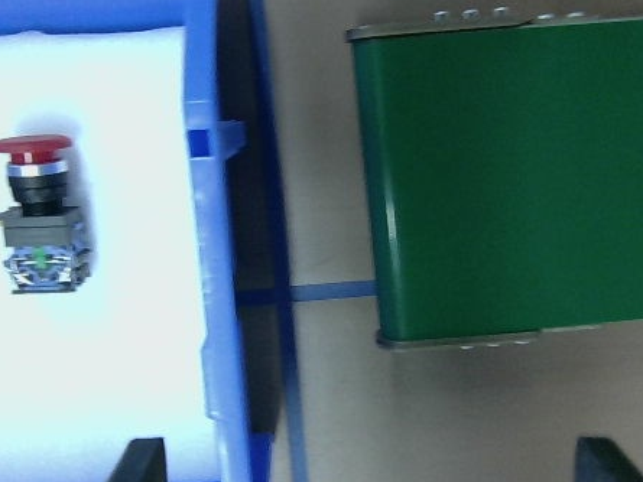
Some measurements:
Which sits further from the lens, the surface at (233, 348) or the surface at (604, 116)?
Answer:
The surface at (604, 116) is further.
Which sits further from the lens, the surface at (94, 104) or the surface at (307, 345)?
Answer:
The surface at (307, 345) is further.
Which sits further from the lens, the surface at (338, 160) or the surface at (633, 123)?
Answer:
The surface at (338, 160) is further.
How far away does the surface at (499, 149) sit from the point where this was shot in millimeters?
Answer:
326 mm, roughly.
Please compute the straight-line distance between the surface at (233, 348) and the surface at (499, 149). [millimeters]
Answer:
They're about 162 mm apart.
